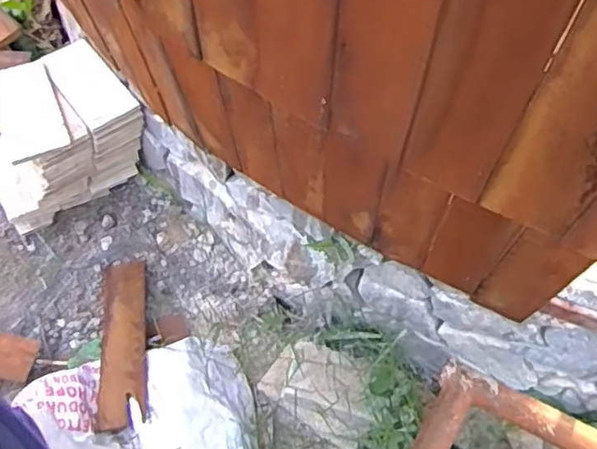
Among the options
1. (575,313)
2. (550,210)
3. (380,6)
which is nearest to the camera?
(380,6)

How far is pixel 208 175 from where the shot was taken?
1156 millimetres

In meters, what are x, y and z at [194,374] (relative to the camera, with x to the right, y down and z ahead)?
(-0.179, 0.259, 1.074)

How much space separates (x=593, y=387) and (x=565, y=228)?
552 mm

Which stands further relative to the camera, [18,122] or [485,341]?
[18,122]

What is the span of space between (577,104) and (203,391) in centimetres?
80.8

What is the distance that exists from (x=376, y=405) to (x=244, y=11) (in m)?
0.70

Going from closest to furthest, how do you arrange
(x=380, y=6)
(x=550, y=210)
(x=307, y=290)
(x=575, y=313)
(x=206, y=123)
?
(x=380, y=6), (x=550, y=210), (x=575, y=313), (x=206, y=123), (x=307, y=290)

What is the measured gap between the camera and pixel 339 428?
106.5 centimetres

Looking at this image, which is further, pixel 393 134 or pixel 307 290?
pixel 307 290

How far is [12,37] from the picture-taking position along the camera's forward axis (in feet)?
4.98

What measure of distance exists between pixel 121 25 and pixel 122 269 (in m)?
0.53

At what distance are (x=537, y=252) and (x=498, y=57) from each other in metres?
0.32

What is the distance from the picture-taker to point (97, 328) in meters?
1.20

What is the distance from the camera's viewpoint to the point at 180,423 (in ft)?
3.30

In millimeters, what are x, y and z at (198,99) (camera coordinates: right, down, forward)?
(-144, -179, 888)

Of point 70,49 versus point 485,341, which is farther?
point 70,49

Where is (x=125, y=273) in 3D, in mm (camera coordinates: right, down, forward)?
(-347, 98, 1239)

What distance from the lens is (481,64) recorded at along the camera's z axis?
437 mm

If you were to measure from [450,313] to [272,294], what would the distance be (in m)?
0.40

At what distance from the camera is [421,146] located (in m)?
0.55

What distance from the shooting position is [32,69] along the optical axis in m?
1.17

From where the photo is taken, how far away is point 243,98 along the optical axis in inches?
29.98
